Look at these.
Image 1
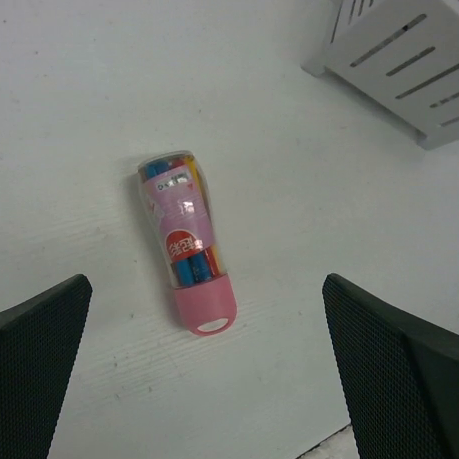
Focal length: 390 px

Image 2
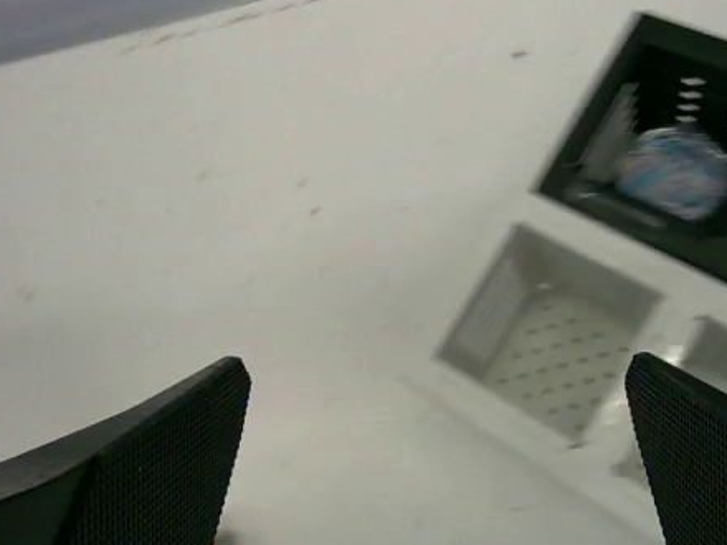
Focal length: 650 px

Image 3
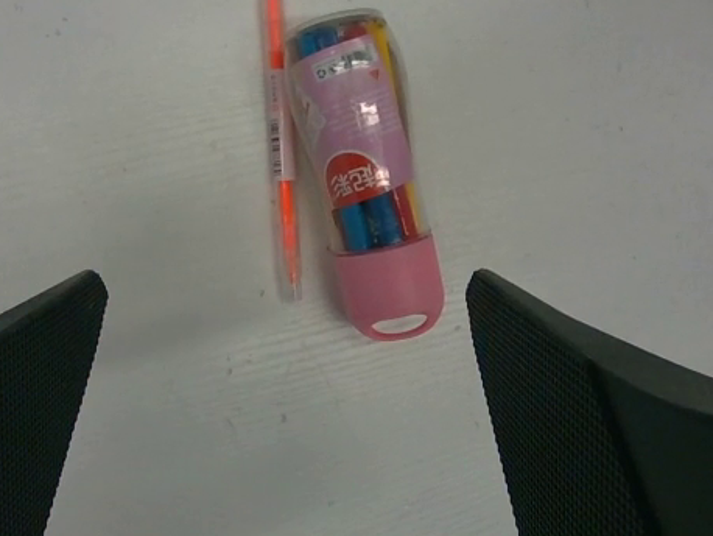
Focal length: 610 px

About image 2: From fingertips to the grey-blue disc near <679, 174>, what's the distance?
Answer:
23.8cm
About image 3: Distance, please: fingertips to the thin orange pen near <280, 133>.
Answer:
12.8cm
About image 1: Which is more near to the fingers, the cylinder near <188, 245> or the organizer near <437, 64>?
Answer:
the cylinder
